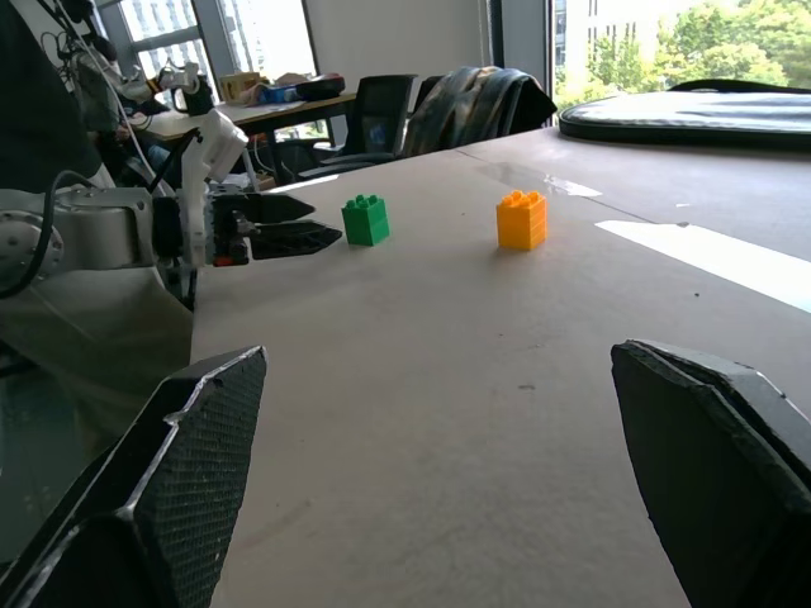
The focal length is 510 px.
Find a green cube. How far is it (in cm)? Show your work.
Position in the image: (364, 218)
Opposite edges: (360, 195), (370, 245)
Apparent size = √((370 − 360)² + (245 − 195)²) = 51 px
Physical size ≈ 4.7 cm
Depth = focal length × physical size / apparent size = 510 × 4.7 / 51 = 47.0 cm
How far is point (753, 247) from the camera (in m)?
0.354
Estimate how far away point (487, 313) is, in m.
0.334
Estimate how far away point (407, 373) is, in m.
0.291
